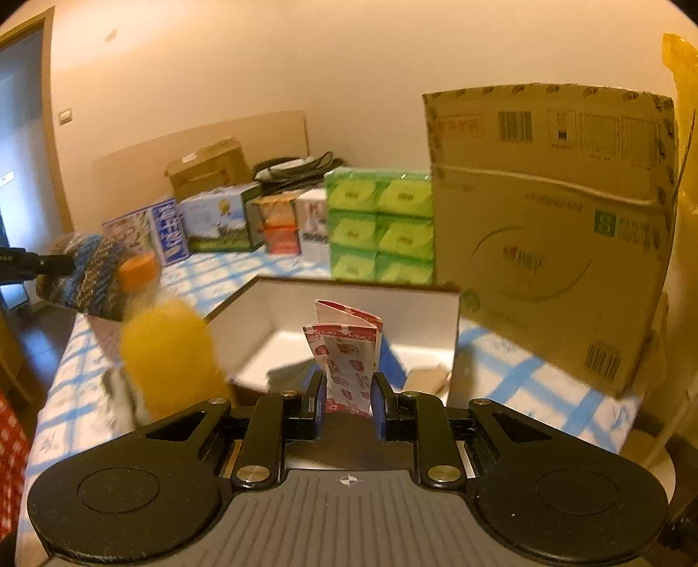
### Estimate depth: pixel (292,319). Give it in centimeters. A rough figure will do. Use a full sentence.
The estimated depth of pixel (292,319) from the camera is 58 cm.

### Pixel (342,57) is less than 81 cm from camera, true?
no

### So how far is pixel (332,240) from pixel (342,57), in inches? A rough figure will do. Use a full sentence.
A straight line from pixel (332,240) to pixel (342,57) would be 49 in long.

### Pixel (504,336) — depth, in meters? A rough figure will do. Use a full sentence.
In camera coordinates, pixel (504,336) has a depth of 0.51 m.

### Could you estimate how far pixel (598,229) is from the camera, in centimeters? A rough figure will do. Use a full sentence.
The distance from the camera to pixel (598,229) is 30 cm.

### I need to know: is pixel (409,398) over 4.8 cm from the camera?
yes

